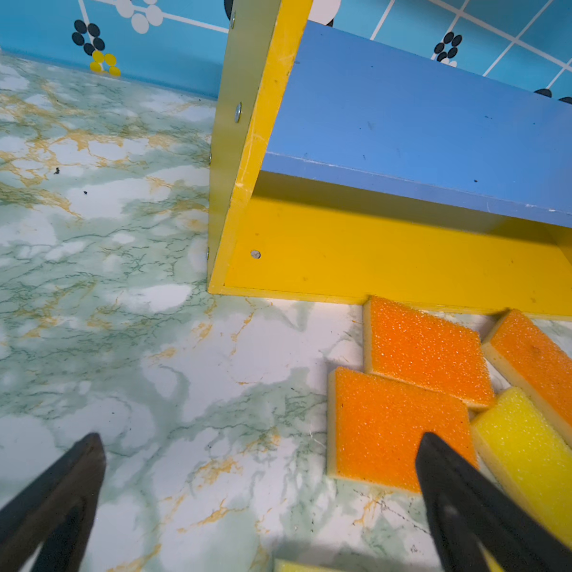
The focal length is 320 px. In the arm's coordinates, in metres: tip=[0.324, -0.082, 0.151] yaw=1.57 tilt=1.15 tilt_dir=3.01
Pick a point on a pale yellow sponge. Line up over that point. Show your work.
Pale yellow sponge: at (542, 475)
Going straight down, the gripper lands at: (192, 496)
Error right in the image ≈ 0.271 m
Error up in the image ≈ 0.015 m
Image right, in the arm's axes = (cos(yaw), sin(yaw)) = (cos(1.57), sin(1.57)) = (0.001, 1.000)
Image up, in the arm's axes = (-sin(yaw), cos(yaw)) = (-1.000, 0.001)
Move = error right × image right + error up × image up = 0.271 × (0.001, 1.000) + 0.015 × (-1.000, 0.001) = (-0.015, 0.271) m
New position = tip + move = (0.324, -0.082) + (-0.015, 0.271) = (0.309, 0.189) m
Length of the move = √((-0.015)² + 0.271²) = 0.271 m
Lined up already (within 0.02 m)? 0.271 ≥ 0.02, so no
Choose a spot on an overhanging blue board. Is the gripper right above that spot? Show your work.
Overhanging blue board: at (393, 124)
Going straight down, the gripper lands at: (192, 496)
Error right in the image ≈ 0.103 m
Error up in the image ≈ 0.203 m
Image right, in the arm's axes = (cos(yaw), sin(yaw)) = (cos(1.57), sin(1.57)) = (0.001, 1.000)
Image up, in the arm's axes = (-sin(yaw), cos(yaw)) = (-1.000, 0.001)
Move = error right × image right + error up × image up = 0.103 × (0.001, 1.000) + 0.203 × (-1.000, 0.001) = (-0.203, 0.103) m
New position = tip + move = (0.324, -0.082) + (-0.203, 0.103) = (0.121, 0.021) m
Length of the move = √((-0.203)² + 0.103²) = 0.228 m
Lined up (within 0.02 m)? 0.228 ≥ 0.02, so no
